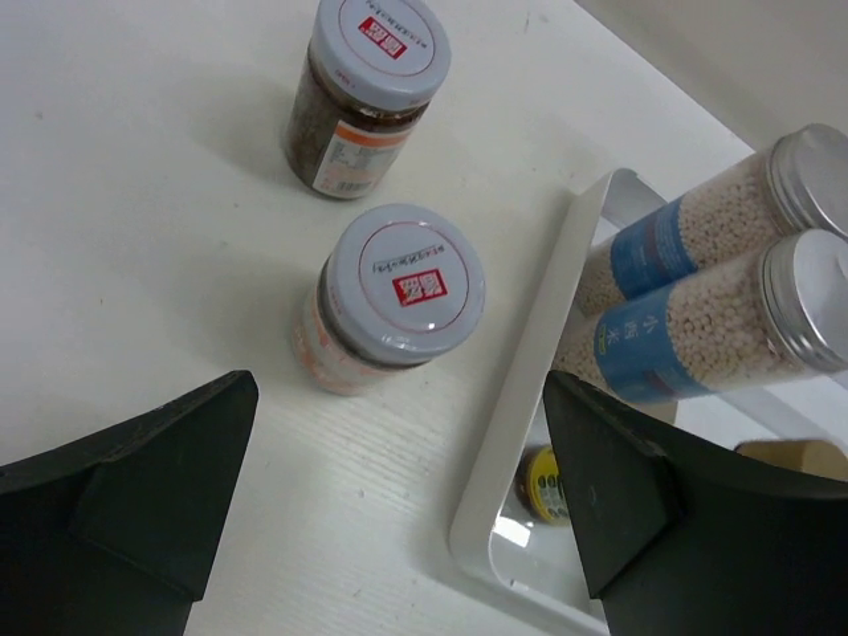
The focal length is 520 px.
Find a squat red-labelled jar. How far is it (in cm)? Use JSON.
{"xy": [378, 53], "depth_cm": 21.7}
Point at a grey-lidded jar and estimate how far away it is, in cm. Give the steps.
Position in the image: (395, 301)
Endpoints: (348, 229), (417, 366)
Apparent span = √((417 − 348)² + (366 − 229)²) = 153 px
Actual span ≈ 5.7 cm
Distance = focal length × actual span / apparent span = 520 × 5.7 / 153 = 19.4 cm
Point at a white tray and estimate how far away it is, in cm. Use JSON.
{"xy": [522, 557], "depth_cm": 28.0}
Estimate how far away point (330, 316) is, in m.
0.194
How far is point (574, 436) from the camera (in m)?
0.122
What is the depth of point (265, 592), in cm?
22.9
